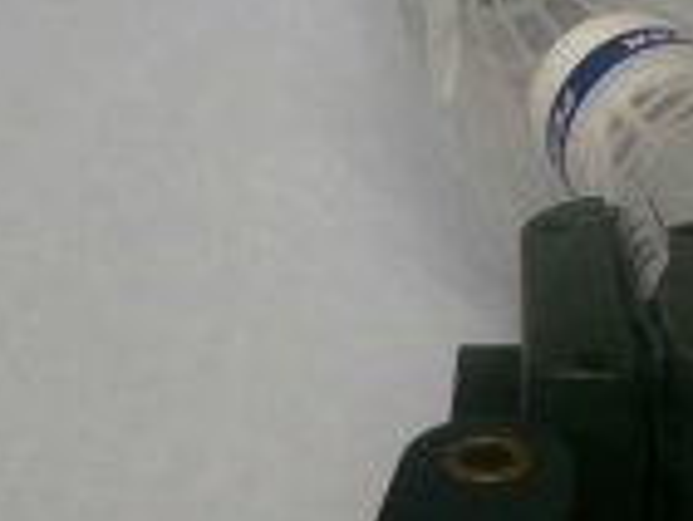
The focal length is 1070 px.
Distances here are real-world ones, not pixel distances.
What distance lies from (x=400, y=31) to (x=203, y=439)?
3.34 inches

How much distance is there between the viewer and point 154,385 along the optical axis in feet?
0.633

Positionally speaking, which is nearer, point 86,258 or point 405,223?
point 405,223

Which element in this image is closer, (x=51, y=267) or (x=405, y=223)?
(x=405, y=223)

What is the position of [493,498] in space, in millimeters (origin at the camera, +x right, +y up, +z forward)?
(10, -15, 68)

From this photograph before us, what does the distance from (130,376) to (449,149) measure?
69mm

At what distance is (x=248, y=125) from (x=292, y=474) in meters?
0.072

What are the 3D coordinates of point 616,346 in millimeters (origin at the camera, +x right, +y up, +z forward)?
(21, -7, 80)

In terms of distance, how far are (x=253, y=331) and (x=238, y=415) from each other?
0.049 ft

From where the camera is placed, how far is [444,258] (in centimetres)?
18.0

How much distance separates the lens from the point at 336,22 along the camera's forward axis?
0.215m

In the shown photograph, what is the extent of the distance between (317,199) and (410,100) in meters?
0.025

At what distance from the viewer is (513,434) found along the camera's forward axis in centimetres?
7.5

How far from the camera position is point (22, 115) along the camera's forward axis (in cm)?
23.9

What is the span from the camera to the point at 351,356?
179mm

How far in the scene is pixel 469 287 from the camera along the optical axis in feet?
0.576

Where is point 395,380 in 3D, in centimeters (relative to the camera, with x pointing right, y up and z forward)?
(0.8, -1.9, 17.4)

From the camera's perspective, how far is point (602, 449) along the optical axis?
0.078 meters

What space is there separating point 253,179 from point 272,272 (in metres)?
0.021

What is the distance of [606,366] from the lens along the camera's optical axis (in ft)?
0.258
